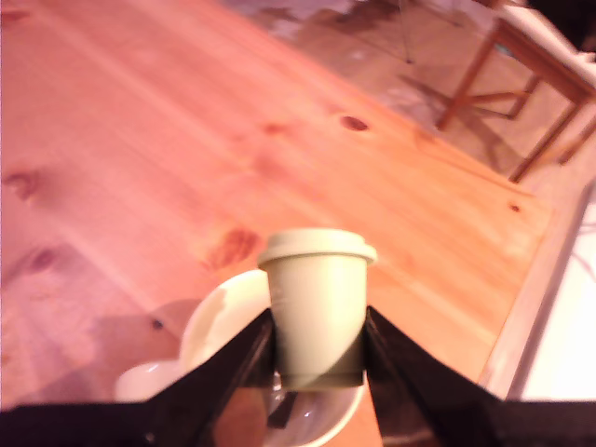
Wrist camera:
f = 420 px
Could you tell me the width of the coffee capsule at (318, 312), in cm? 2.7 cm
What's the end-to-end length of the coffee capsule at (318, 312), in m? 0.043 m
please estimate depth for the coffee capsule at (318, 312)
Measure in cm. 11.3 cm
